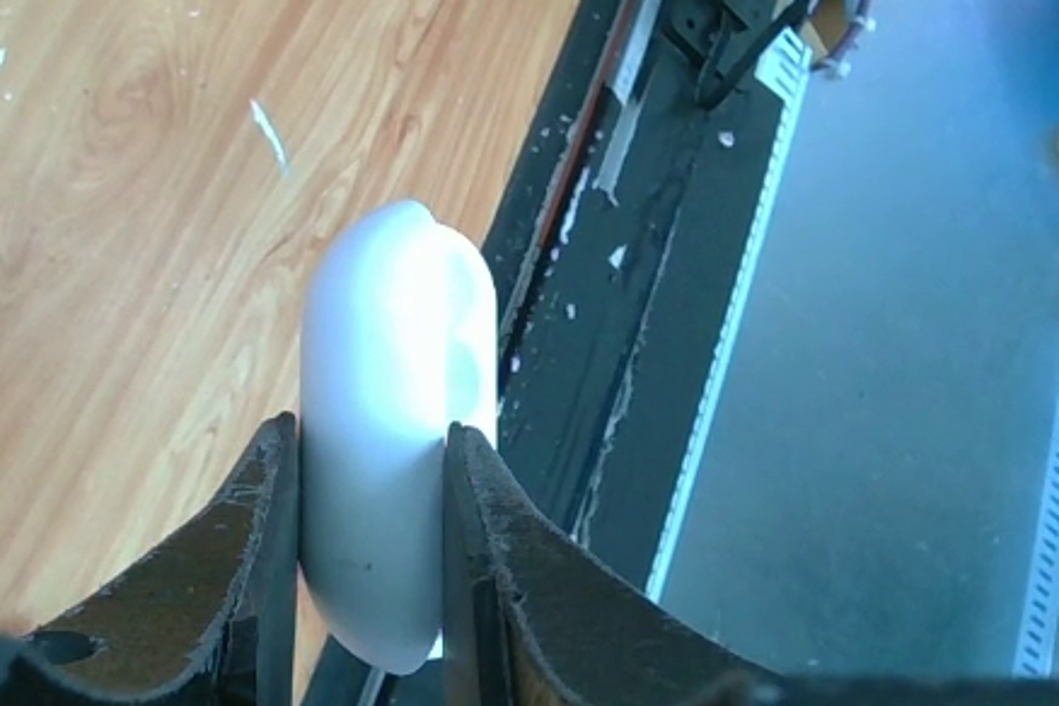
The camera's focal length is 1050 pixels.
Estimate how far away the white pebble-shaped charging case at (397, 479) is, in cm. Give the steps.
Real span: about 6.7 cm
Endpoints: (394, 673), (402, 201)
Apparent span = sqrt((402 - 394)^2 + (673 - 201)^2) = 472 px
Depth = focal length * real span / apparent span = 1050 * 6.7 / 472 = 14.9 cm
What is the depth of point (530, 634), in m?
0.079
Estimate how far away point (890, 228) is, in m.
0.654
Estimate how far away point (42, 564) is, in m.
0.357
